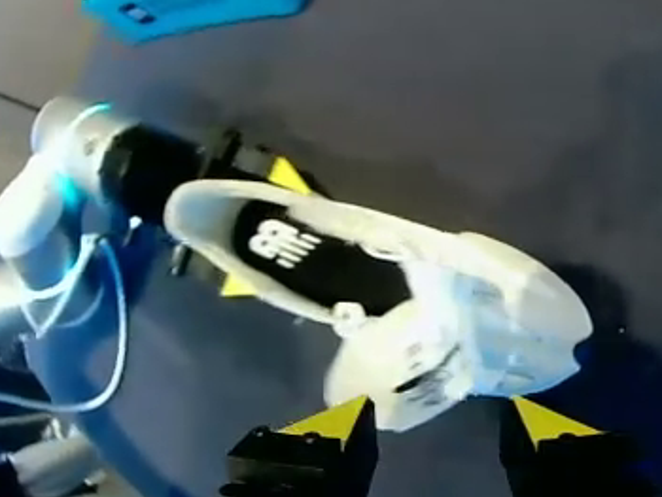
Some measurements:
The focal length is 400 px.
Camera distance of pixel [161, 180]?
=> 294 mm.
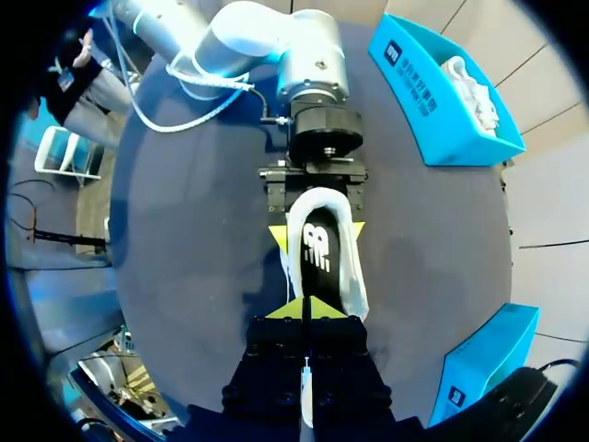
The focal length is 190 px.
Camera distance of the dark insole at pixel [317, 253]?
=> 234 mm.
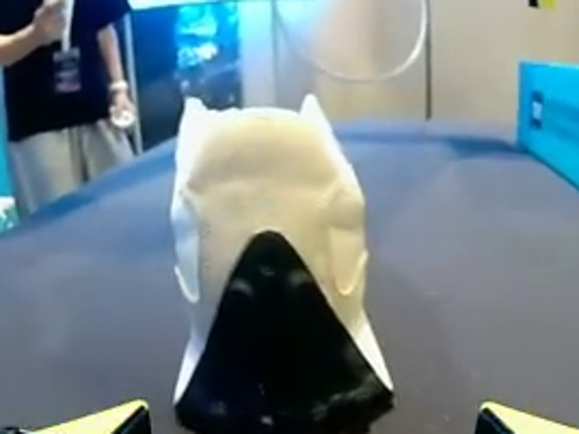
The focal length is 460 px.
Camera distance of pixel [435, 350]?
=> 212 mm.
